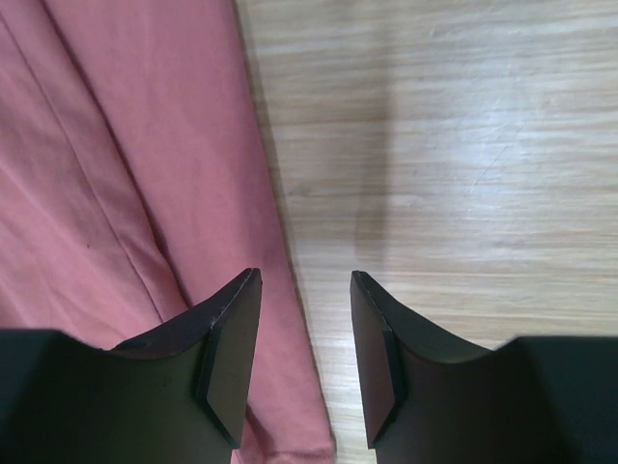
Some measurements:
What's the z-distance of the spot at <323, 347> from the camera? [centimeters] 18.8 centimeters, roughly.
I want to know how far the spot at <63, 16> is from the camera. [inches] The camera is 5.3 inches from the spot at <63, 16>.
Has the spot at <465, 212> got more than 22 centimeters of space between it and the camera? no
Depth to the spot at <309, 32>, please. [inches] It's 4.9 inches away.
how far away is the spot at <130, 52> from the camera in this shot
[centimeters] Approximately 13.6 centimeters.
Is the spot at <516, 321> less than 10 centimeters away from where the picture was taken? no
